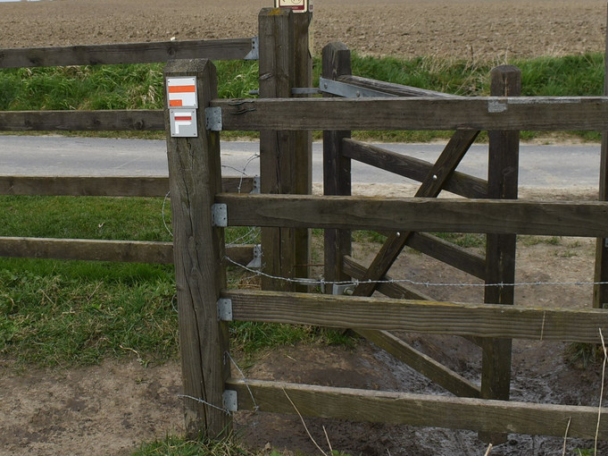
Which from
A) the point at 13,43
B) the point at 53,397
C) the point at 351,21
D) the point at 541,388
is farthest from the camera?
the point at 351,21

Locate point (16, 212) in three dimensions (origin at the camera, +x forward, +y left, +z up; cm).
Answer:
(819, 284, 15)

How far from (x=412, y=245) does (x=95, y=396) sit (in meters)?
2.01

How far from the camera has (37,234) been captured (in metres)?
7.40

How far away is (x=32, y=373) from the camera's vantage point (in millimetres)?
4885

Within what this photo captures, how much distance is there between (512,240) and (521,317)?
0.99 meters

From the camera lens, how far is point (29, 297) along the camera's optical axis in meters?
5.80

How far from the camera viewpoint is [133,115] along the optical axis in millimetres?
5601

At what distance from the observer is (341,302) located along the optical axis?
3.48 meters

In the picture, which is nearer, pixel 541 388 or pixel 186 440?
pixel 186 440

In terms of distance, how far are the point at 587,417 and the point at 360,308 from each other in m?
0.97

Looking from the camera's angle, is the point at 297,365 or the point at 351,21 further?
the point at 351,21

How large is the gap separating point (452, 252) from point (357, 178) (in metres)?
5.16

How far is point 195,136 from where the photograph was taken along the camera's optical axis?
11.4 ft

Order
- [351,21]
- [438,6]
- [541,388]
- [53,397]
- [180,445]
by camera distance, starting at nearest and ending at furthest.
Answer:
[180,445], [53,397], [541,388], [351,21], [438,6]

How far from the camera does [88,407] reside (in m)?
4.50

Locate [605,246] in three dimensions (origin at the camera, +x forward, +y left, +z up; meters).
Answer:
(4.99, -1.74, -0.10)

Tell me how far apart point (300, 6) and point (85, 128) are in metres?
6.29

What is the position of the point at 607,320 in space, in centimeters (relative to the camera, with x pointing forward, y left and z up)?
(334, -116, -35)

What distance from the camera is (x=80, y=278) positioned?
6.21m

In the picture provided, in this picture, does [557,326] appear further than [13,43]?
No

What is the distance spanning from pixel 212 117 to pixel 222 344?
1.00m

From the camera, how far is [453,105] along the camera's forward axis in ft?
10.8
